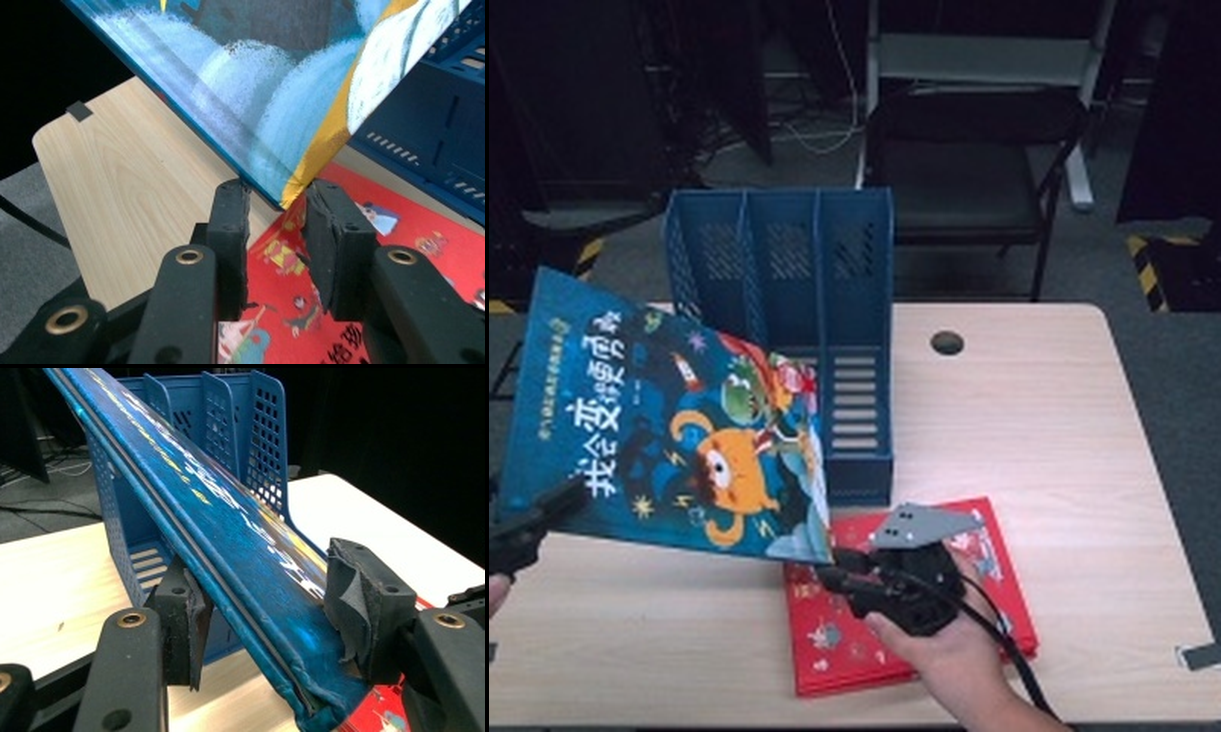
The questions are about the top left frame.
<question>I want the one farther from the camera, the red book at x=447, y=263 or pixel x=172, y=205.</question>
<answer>pixel x=172, y=205</answer>
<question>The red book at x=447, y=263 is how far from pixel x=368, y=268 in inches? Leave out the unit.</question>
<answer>5.2</answer>
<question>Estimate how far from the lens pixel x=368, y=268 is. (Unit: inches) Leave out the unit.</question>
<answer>2.9</answer>
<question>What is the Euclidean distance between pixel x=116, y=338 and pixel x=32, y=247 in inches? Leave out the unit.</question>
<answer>51.7</answer>
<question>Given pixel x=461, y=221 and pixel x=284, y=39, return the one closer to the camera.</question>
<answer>pixel x=284, y=39</answer>
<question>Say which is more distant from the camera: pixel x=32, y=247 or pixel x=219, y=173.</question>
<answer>pixel x=32, y=247</answer>
